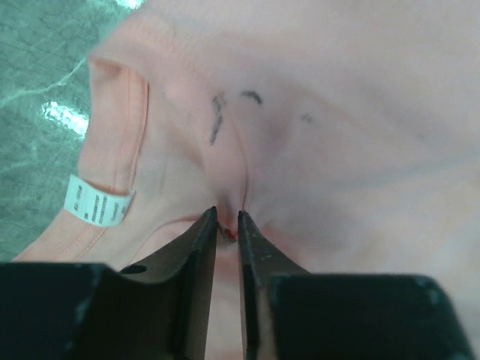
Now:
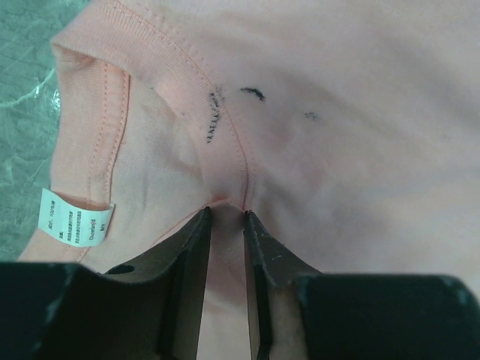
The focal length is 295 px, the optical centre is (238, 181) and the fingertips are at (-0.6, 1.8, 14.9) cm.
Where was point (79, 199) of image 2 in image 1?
[104, 185]
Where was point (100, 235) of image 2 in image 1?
[120, 216]
